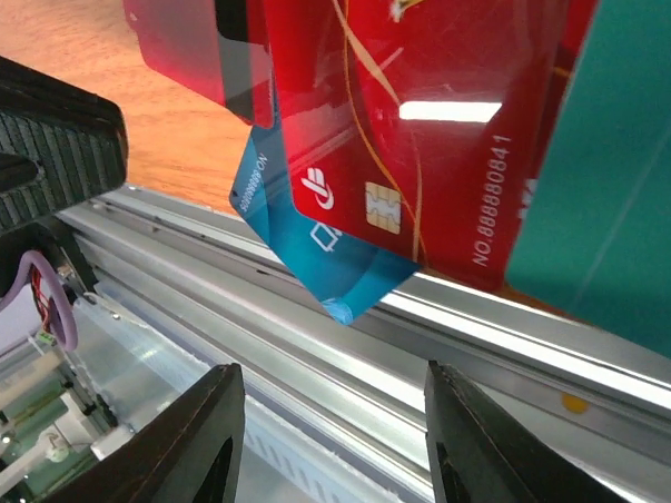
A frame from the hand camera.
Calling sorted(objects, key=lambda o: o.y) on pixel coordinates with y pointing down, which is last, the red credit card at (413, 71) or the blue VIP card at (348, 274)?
the blue VIP card
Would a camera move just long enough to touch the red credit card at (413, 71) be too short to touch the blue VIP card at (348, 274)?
yes
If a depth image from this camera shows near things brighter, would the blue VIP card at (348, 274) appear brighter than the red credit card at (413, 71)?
no
